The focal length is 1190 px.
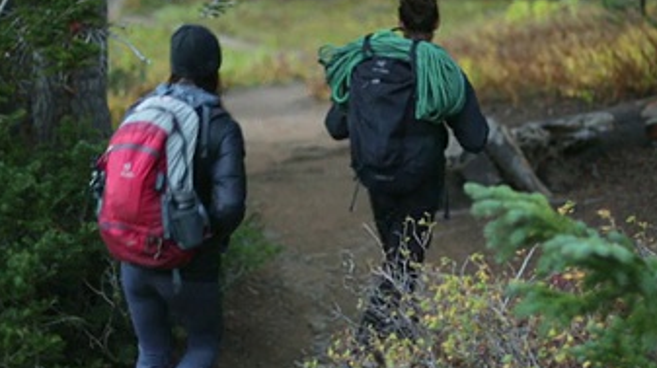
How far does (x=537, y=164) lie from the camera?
9386mm

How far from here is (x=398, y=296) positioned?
607 cm

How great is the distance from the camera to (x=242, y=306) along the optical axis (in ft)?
25.5

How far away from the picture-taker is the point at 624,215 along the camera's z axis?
8.60 m

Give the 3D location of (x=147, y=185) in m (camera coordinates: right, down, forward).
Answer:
(-0.73, 0.01, 4.79)

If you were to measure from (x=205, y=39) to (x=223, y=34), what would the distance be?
2416cm

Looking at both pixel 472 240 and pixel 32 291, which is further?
pixel 472 240

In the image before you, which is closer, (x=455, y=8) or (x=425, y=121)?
(x=425, y=121)

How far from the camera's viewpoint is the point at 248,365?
706 cm

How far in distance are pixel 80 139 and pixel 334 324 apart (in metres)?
2.03

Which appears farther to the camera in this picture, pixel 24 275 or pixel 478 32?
pixel 478 32

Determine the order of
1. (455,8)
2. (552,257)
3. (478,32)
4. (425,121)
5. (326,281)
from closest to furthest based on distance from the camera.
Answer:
(552,257) < (425,121) < (326,281) < (478,32) < (455,8)

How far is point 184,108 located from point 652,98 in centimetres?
637

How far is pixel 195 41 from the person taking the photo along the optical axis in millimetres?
5022

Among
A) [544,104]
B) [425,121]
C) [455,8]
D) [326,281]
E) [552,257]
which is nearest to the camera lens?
[552,257]

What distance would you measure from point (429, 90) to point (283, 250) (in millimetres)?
3221

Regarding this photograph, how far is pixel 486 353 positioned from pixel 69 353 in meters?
2.64

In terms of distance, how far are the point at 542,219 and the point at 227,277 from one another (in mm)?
4268

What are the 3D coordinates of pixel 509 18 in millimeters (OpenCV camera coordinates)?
(3212, -2935, 20964)

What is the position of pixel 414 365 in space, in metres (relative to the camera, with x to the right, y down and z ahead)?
(0.37, 0.78, 5.18)

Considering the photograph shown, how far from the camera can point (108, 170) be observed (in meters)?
4.86

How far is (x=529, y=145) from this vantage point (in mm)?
9364

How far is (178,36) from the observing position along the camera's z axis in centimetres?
506
